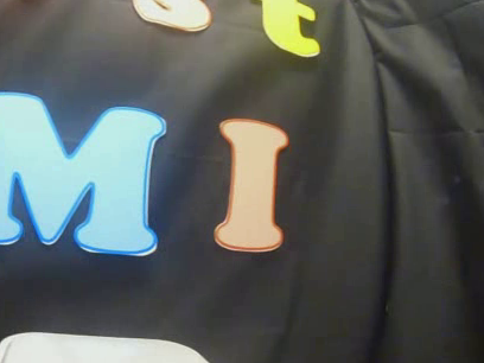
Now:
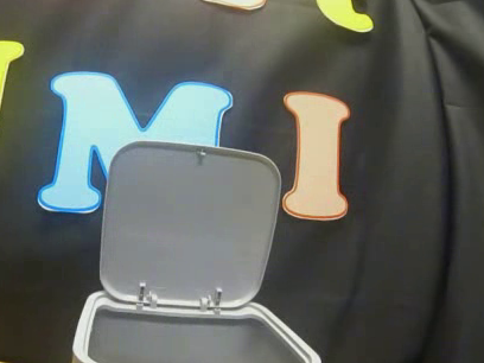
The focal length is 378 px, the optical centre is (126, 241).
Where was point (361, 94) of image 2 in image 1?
[301, 121]
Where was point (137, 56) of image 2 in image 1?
[68, 77]
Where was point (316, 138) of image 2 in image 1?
[251, 167]
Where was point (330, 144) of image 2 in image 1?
[266, 173]
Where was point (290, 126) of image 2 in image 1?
[225, 154]
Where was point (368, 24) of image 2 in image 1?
[315, 48]
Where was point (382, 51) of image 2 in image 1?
[327, 77]
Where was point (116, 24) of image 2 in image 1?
[51, 42]
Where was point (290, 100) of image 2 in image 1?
[226, 127]
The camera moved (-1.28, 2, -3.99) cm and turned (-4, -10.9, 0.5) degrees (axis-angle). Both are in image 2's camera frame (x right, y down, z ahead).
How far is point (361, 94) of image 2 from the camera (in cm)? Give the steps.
In image 1: (301, 121)
Lens distortion: too large to triangulate
Depth ≈ 67.1 cm
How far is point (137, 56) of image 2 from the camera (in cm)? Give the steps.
In image 1: (68, 77)
Lens distortion: too large to triangulate
Depth ≈ 65.4 cm
